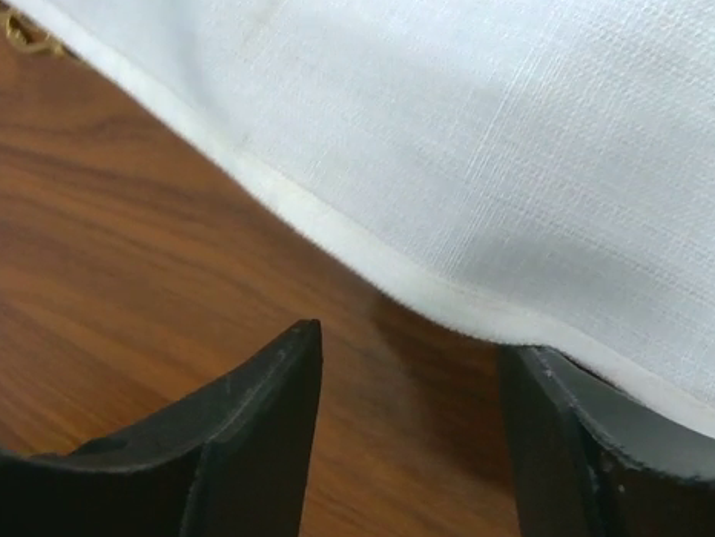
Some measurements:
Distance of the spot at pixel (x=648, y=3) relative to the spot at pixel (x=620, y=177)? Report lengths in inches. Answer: 1.4 inches
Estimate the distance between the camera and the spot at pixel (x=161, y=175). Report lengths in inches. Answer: 7.9 inches
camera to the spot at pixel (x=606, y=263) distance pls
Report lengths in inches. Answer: 5.3 inches
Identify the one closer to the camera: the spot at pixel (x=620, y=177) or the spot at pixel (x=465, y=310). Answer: the spot at pixel (x=620, y=177)
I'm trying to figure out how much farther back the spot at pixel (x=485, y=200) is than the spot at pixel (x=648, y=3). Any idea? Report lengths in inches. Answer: 1.0 inches
